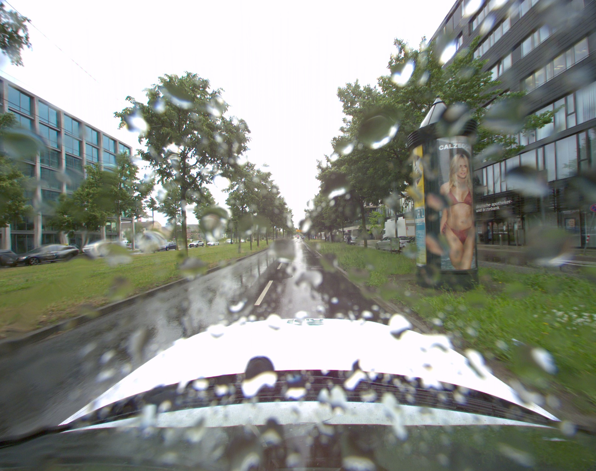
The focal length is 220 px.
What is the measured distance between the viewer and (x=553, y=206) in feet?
56.7

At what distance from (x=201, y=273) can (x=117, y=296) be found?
156 inches

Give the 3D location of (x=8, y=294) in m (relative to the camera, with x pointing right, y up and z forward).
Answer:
(-8.70, -1.75, 6.60)

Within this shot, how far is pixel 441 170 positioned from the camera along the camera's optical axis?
19.3 ft

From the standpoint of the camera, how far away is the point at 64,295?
6038 mm

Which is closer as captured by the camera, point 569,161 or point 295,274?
point 295,274

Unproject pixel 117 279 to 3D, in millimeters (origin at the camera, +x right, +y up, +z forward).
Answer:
(-7020, -1704, 8469)

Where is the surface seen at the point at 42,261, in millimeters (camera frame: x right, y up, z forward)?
(-21670, -2269, 18584)

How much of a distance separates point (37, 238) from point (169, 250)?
23.2 meters

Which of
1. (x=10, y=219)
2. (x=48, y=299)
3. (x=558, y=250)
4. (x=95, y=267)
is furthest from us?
(x=10, y=219)

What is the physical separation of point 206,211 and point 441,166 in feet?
132

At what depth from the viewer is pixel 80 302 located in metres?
4.99

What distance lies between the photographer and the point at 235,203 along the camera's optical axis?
743 inches

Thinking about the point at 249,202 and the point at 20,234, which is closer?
the point at 249,202

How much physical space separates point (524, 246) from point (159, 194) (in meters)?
41.0

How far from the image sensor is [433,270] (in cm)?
597

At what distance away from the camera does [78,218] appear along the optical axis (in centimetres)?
3286

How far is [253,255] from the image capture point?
65.7 feet

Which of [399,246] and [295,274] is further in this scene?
[399,246]

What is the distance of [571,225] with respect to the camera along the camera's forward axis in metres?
16.0

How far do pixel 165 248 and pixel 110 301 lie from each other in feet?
118

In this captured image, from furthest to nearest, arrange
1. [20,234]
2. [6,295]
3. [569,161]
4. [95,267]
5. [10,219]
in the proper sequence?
[20,234] → [10,219] → [569,161] → [95,267] → [6,295]

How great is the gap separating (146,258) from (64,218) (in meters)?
17.5
